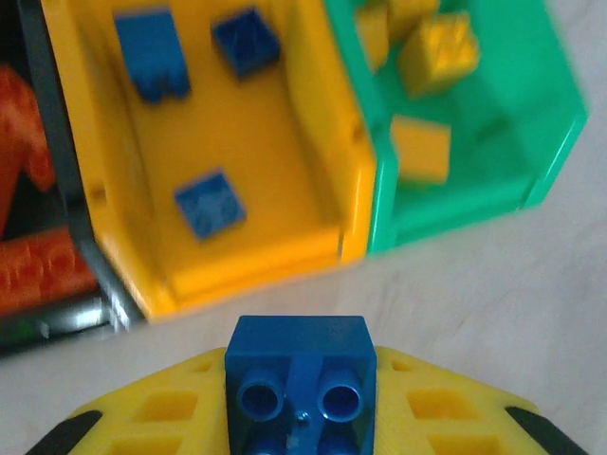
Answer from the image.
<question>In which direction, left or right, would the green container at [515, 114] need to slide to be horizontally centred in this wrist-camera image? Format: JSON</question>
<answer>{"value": "left"}</answer>
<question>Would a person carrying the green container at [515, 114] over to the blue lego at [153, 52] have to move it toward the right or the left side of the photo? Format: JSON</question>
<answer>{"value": "left"}</answer>
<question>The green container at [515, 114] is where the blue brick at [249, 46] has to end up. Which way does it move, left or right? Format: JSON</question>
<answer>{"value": "right"}</answer>
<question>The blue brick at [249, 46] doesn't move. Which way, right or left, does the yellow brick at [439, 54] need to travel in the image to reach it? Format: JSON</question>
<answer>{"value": "left"}</answer>
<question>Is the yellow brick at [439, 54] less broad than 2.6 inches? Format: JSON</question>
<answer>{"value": true}</answer>
